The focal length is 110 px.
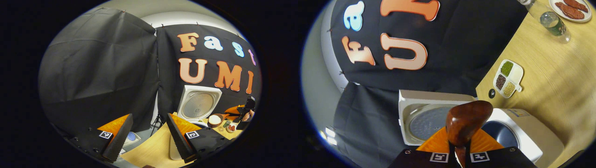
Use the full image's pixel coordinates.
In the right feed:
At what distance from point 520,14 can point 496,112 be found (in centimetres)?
54.5

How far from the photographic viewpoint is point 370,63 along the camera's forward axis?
2.033 ft

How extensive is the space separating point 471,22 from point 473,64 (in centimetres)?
30.5

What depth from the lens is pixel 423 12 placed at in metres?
0.371

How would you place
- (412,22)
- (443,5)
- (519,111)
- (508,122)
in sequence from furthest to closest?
(412,22)
(443,5)
(519,111)
(508,122)

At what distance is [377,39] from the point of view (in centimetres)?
47.6

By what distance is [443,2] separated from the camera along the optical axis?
337 mm

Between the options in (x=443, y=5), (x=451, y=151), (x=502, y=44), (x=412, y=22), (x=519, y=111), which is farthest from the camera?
(x=502, y=44)

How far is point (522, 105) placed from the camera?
13.23 inches

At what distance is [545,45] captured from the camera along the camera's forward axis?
0.233 metres

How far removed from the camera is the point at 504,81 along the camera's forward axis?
0.452m

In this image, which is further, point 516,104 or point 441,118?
point 516,104

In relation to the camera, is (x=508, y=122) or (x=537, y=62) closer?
(x=508, y=122)

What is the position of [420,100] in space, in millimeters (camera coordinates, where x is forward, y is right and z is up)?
(225, -58, -40)

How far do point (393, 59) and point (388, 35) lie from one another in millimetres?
187

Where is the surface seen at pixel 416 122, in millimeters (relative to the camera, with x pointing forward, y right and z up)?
(272, -85, -118)

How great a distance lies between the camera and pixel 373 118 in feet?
2.729

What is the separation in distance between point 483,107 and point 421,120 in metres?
0.235

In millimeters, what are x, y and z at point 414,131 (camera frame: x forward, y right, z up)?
(288, -100, -161)

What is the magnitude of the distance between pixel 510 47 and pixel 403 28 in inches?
21.53

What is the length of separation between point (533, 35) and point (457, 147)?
1.573 feet

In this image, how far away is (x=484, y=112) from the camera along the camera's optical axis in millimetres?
81

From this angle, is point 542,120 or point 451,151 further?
point 542,120
